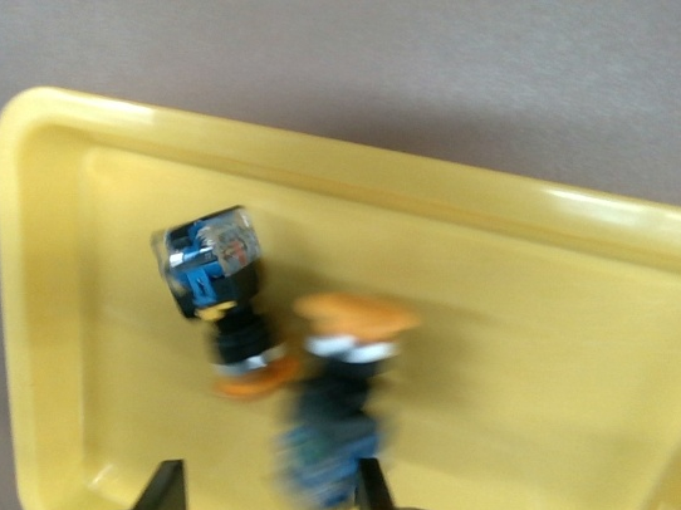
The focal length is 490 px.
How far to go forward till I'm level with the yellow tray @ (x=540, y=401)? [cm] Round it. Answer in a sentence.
It's 4 cm.
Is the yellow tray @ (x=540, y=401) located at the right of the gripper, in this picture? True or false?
True.
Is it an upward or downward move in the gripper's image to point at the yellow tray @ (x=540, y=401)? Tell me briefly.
In the picture, up.
